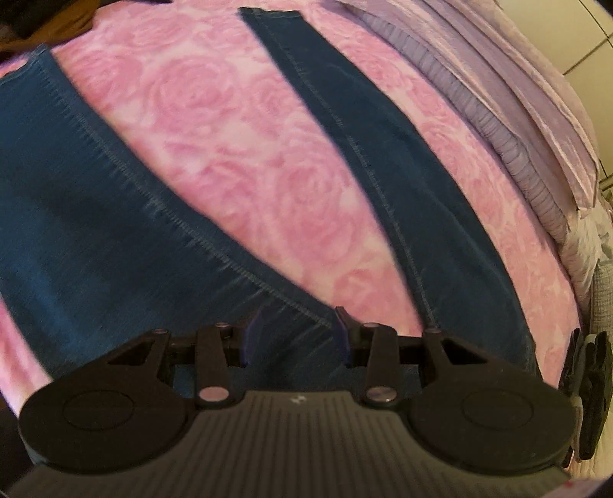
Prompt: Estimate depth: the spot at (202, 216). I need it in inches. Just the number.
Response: 7.4

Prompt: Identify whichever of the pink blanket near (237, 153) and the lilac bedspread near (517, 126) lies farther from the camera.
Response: lilac bedspread

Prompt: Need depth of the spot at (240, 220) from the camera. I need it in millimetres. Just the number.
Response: 213

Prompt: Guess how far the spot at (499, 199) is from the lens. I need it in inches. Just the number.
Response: 16.3

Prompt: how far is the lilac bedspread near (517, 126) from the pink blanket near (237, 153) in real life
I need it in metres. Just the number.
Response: 0.584

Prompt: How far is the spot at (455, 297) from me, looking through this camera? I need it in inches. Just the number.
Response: 10.4

